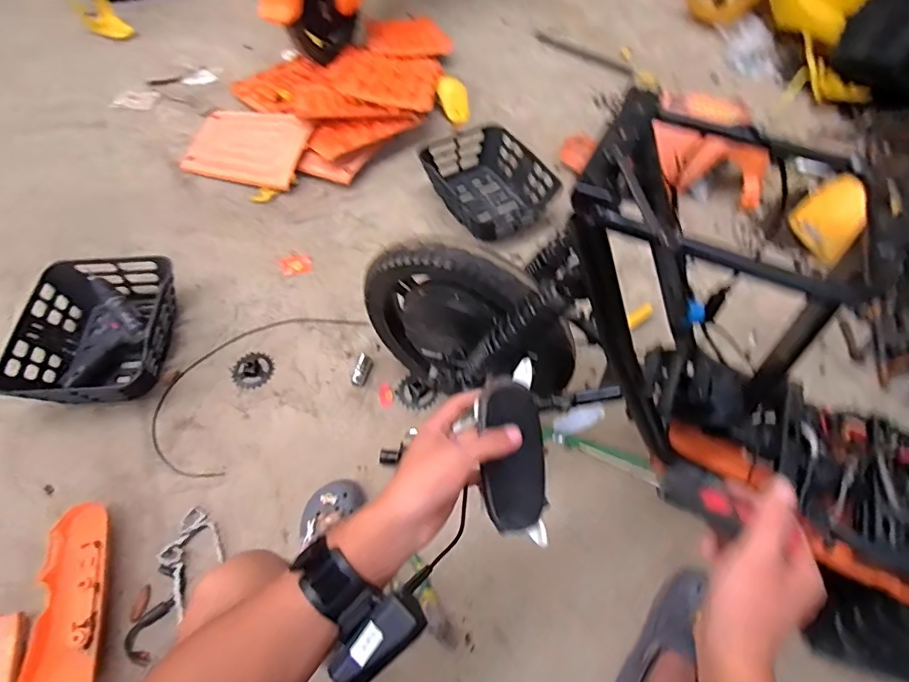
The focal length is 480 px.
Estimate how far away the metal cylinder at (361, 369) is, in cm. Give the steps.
Edges: (368, 355), (355, 386)
Actual size ≈ 7.1 cm
Size in the image = √((368 − 355)² + (386 − 355)²) = 34 px
Distance = focal length × actual size ÷ size in the image = 480 × 7.1 ÷ 34 = 100.2 cm
